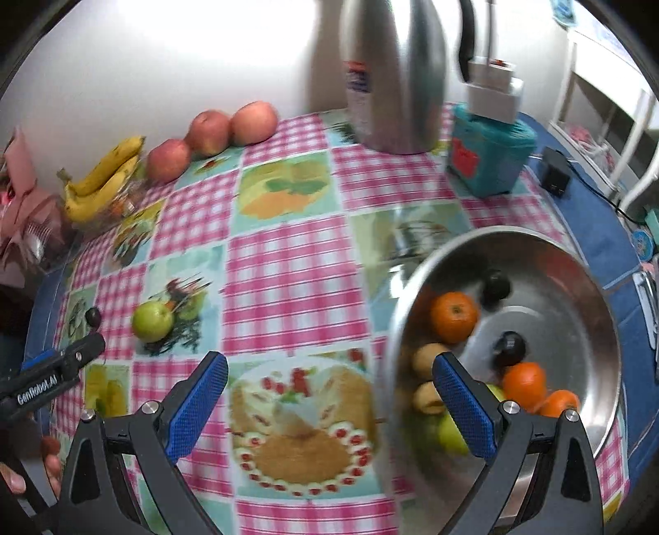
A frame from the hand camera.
[request] What is the direct line distance between pixel 427,200 and the steel kettle at 393,78? Tell me briefly.
[reply] Close to 139 millimetres.
[request] What depth would a depth sensor at the camera report for the green apple at 451,432? Tell me briefly.
[reply] Roughly 118 millimetres.
[request] What's the depth to the steel kettle at 393,78? Tell me briefly.
[reply] The camera is 192 millimetres from the steel kettle at 393,78.
[request] how far away is the teal box at 490,160 from the camera in this shot
Tell me briefly.
[reply] 182 millimetres from the camera.
[request] For the log: distance between the green apple at 451,432 and pixel 327,377? Tell me briefly.
[reply] Around 95 millimetres.
[request] From the camera, how far is pixel 304,202? Tell me briefly.
[reply] Looks like 252 millimetres.
[request] which is deeper pixel 513,342 or pixel 427,200
Tell me briefly.
[reply] Pixel 427,200, I'd say.
[request] Between the teal box at 490,160 and pixel 423,429, how far is it? Tell me briefly.
[reply] Roughly 236 millimetres in a straight line.
